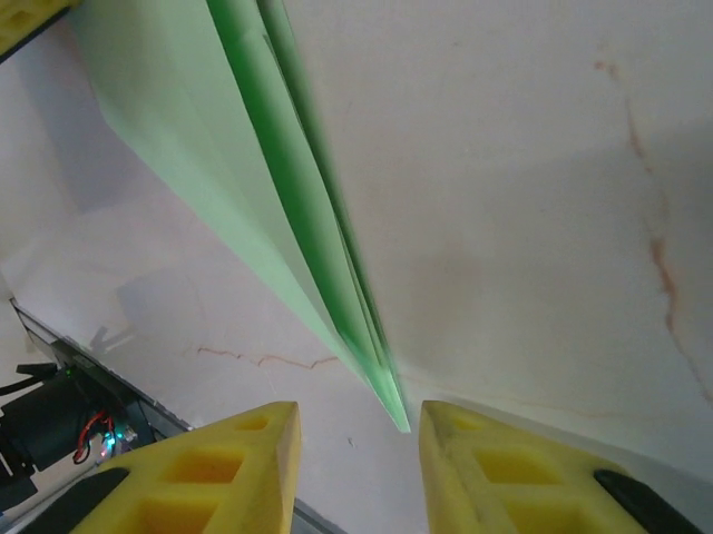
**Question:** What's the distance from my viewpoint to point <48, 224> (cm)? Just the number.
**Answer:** 27.7

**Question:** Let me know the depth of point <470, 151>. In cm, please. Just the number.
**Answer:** 6.9

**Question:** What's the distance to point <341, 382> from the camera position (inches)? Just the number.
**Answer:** 4.8

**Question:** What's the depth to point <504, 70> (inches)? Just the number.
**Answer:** 2.4

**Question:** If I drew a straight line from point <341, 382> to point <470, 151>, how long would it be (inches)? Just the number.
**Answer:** 3.0

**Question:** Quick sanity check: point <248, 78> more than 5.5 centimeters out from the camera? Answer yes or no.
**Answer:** yes

